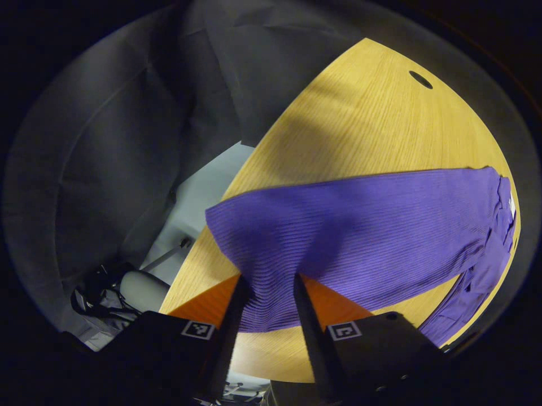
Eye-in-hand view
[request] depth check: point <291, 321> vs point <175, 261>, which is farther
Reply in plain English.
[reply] My answer is point <175, 261>.
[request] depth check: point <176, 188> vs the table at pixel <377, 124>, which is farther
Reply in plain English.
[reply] My answer is point <176, 188>.
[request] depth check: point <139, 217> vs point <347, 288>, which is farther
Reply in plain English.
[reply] My answer is point <139, 217>.
